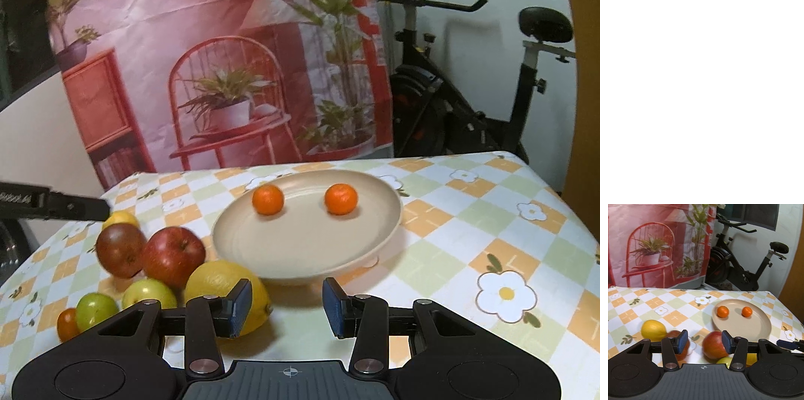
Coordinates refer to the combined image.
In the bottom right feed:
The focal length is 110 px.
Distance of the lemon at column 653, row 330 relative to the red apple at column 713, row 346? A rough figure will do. Around 5 inches.
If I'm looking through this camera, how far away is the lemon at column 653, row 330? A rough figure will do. It's 9 inches away.
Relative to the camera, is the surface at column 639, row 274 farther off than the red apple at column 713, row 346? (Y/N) Y
